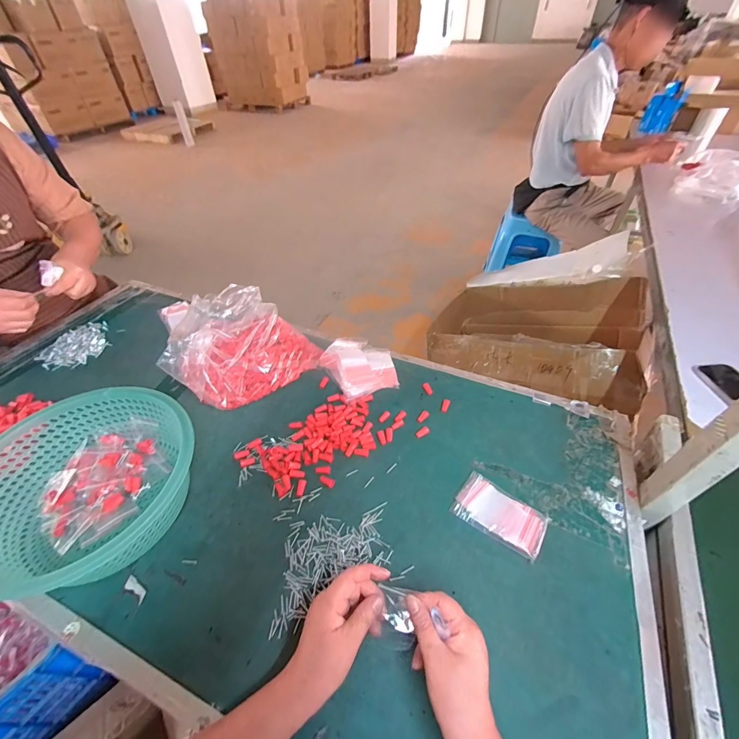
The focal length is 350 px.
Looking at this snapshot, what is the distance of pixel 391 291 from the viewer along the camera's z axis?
231.1 centimetres

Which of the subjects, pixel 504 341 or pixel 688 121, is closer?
pixel 504 341

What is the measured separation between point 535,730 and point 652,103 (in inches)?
113.78

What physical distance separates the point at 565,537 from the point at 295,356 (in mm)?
535

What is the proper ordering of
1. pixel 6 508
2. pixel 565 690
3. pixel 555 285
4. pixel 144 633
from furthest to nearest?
pixel 555 285
pixel 6 508
pixel 144 633
pixel 565 690

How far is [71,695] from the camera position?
859mm

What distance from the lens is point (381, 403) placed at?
65.1 centimetres

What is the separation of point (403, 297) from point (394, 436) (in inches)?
69.61

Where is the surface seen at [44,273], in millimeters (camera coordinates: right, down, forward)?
(-681, -201, 738)

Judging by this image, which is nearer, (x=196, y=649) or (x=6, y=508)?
(x=196, y=649)

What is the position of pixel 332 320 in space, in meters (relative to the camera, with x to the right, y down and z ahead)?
(-0.228, -0.302, 2.159)

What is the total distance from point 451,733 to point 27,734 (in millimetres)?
1099

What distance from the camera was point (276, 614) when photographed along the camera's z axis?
1.371 ft

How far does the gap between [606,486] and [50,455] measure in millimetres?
839

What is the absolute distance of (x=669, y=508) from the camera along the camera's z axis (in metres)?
0.482

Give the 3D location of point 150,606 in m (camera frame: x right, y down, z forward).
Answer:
(-0.267, 0.289, 0.431)

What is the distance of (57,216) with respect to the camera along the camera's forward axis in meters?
0.910

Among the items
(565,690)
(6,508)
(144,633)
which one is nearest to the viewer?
(565,690)

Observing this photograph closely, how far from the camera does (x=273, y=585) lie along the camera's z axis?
17.35 inches

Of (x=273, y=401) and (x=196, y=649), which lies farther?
(x=273, y=401)

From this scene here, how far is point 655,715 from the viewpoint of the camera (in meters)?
0.353

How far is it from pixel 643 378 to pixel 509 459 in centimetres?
66.7

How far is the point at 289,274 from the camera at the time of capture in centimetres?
241.3
